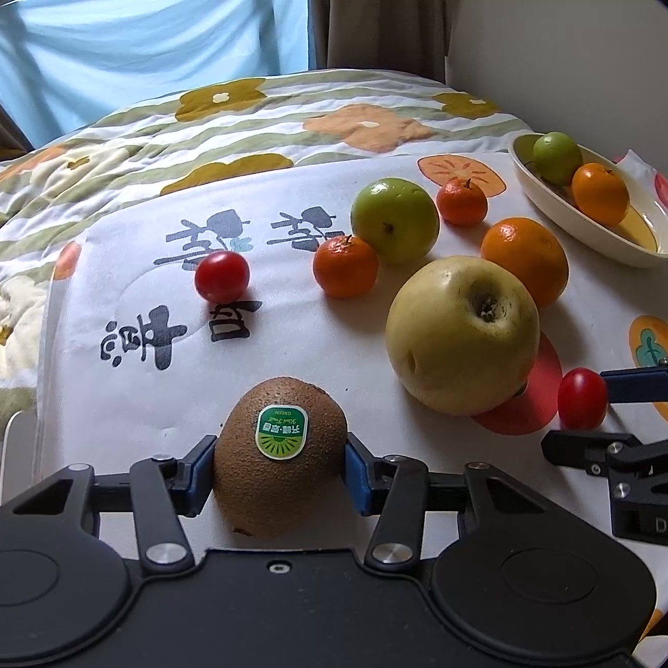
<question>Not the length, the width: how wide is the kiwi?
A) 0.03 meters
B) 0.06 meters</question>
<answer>B</answer>
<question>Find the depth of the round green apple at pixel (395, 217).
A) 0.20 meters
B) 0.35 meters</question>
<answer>A</answer>
